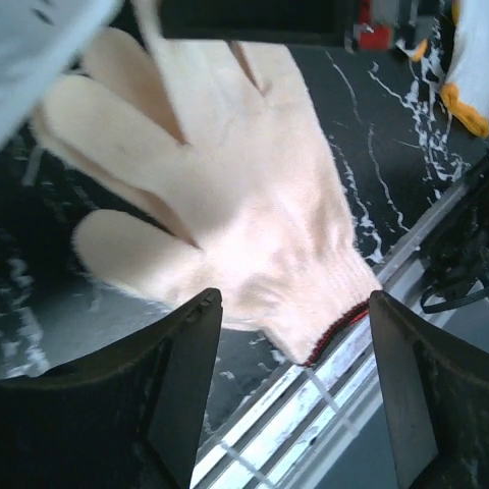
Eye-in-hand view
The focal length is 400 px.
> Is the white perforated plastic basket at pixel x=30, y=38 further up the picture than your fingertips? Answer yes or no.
Yes.
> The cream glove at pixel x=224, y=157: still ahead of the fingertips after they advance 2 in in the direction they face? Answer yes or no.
yes
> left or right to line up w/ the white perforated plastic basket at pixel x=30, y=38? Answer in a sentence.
Measured against the claw, the white perforated plastic basket lies left.
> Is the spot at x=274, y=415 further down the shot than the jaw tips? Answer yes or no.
Yes.
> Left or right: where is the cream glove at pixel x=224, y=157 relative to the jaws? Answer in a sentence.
Measured against the claw, the cream glove at pixel x=224, y=157 lies left.
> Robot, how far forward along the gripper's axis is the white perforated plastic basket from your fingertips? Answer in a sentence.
For the fingertips to be even with the white perforated plastic basket, the arm must advance 3.7 in.
